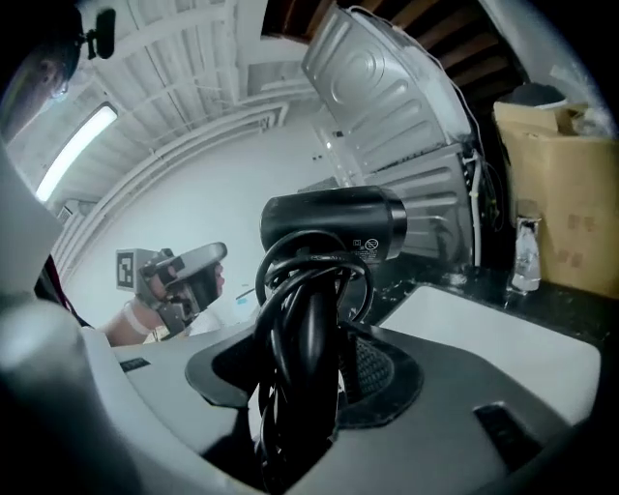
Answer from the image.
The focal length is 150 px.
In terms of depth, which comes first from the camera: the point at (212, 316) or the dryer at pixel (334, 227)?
The dryer at pixel (334, 227).
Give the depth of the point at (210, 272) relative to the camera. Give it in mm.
220 mm.
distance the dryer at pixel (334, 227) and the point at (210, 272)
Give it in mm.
221 mm.
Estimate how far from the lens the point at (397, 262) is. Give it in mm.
440 mm.
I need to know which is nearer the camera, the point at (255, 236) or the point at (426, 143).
The point at (426, 143).
